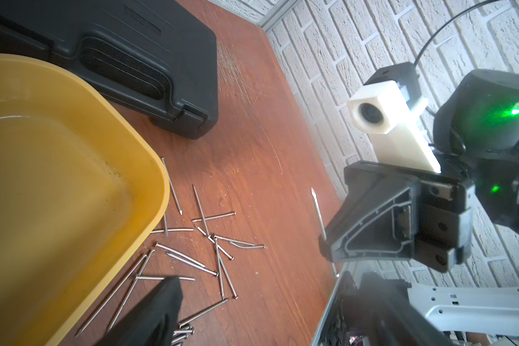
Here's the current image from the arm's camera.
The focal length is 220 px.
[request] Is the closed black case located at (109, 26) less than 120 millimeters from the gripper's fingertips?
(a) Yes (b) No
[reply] b
